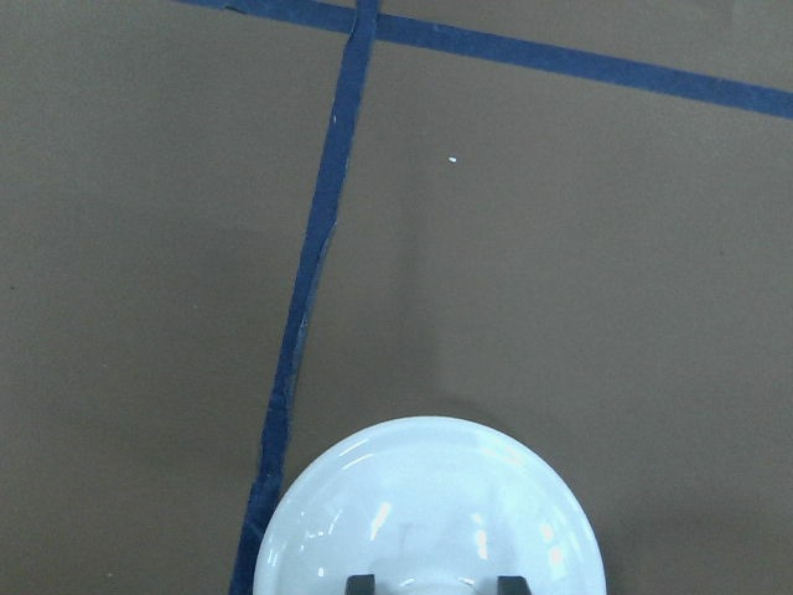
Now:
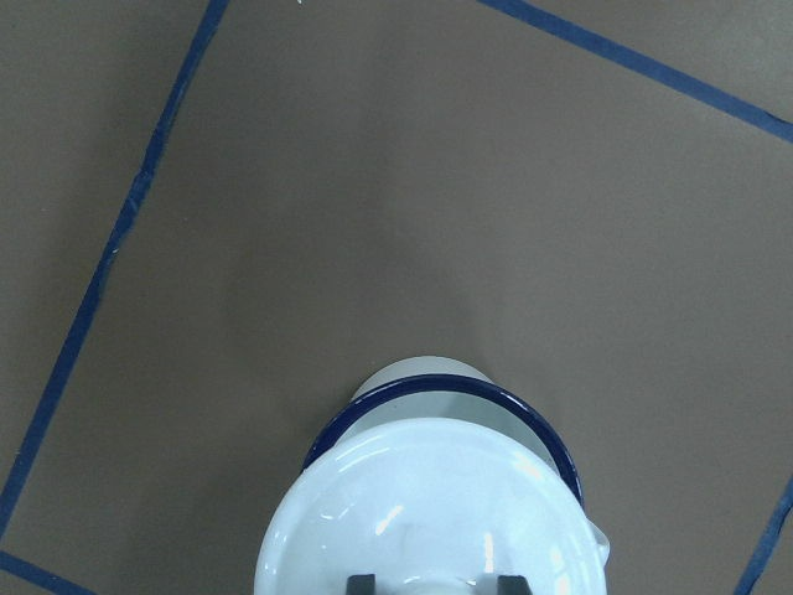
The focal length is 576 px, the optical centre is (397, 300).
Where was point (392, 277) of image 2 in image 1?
[700, 554]
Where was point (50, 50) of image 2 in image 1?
[77, 314]
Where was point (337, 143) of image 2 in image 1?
[561, 360]
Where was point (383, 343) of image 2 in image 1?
out of view
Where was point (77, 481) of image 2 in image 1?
out of view
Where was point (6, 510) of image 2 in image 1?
out of view
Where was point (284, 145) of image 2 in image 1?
[479, 383]
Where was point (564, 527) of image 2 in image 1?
moved
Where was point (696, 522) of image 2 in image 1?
out of view
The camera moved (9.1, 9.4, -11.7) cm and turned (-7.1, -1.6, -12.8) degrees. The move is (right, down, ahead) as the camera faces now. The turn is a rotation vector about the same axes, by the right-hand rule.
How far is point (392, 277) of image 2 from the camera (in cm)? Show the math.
Same point in image 1: (700, 554)
Lens distortion: small
With the camera's turn undone = (700, 554) rotated by (7.1, 1.6, 12.8) degrees = (650, 535)
Disparity in x = 650 − 392 = 258 px
Pixels from centre = 650 − 397 = 253 px
Depth = (focal length × move right − pixels from centre × move ahead) / disparity = (576 × 9.1 − 253 × (-11.7)) / 258 = (5241.6 − (-2960.1)) / 258 = 8201.7 / 258 = 31.8 cm
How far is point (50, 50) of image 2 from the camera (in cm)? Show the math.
Same point in image 1: (77, 314)
Lens distortion: small
With the camera's turn undone = (77, 314) rotated by (7.1, 1.6, 12.8) degrees = (107, 174)
Disparity in y = 174 − 50 = 124 px
Pixels from centre = 174 − 300 = -126 px
Depth = (focal length × move down − pixels from centre × move ahead) / disparity = (576 × 9.4 − (-126) × (-11.7)) / 124 = (5414.4 − 1474.2) / 124 = 3940.2 / 124 = 31.8 cm
